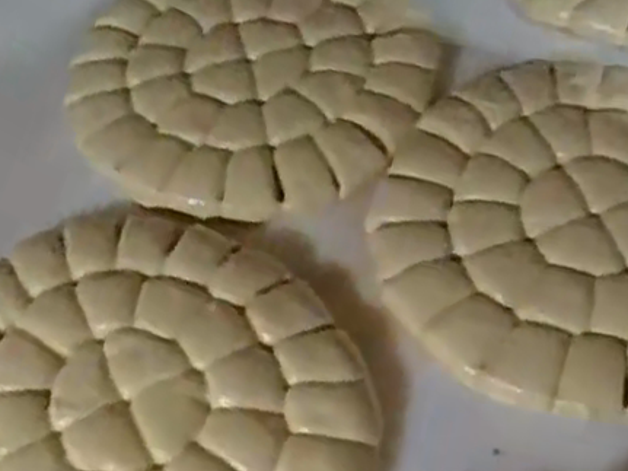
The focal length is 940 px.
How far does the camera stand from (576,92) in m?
0.707

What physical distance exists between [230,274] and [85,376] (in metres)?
0.114

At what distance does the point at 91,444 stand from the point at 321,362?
0.145 m

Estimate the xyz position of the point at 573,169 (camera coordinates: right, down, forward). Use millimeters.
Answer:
(181, -46, 658)

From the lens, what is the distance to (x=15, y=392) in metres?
0.587

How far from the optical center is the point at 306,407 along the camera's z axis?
1.871ft

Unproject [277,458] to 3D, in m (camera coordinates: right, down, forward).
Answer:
(-0.021, 0.130, 0.559)

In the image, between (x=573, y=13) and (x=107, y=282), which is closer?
(x=107, y=282)

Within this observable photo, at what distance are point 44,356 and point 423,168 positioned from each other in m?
0.289

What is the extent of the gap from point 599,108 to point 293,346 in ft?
0.976

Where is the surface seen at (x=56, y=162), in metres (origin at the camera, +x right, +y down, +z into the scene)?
(-0.211, -0.060, 0.766)

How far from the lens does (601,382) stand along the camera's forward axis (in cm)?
57.4

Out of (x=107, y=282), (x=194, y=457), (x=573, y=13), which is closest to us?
(x=194, y=457)

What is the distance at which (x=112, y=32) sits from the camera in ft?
2.538

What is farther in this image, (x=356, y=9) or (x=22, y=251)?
(x=356, y=9)

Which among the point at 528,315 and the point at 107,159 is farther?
the point at 107,159

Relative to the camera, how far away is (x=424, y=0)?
780 mm

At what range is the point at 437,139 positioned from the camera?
2.275ft

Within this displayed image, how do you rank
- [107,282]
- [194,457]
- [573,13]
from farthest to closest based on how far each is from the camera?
1. [573,13]
2. [107,282]
3. [194,457]

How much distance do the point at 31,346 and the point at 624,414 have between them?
36.9 centimetres

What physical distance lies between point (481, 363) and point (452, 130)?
0.624 feet

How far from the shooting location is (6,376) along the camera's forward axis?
0.593 m

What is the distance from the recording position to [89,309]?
61.6 centimetres
